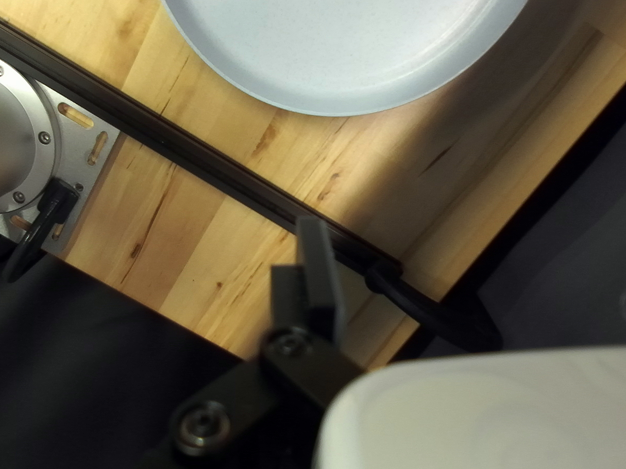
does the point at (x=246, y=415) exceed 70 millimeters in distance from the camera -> yes
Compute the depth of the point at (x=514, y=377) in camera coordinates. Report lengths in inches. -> 3.0 inches
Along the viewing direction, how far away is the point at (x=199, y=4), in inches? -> 14.4 inches
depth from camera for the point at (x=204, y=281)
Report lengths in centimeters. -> 44.8 centimeters
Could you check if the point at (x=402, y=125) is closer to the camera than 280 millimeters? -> no
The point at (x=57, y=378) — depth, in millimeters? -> 425 millimeters
